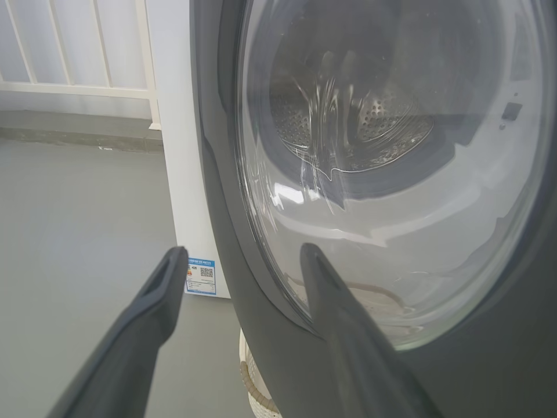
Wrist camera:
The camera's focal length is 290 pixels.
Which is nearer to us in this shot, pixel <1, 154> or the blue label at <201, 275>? The blue label at <201, 275>
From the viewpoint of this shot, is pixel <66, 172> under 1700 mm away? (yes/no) Yes
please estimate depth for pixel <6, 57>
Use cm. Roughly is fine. 99 cm
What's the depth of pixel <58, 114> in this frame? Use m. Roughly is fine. 1.18 m
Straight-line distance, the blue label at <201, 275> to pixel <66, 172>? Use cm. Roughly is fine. 77 cm
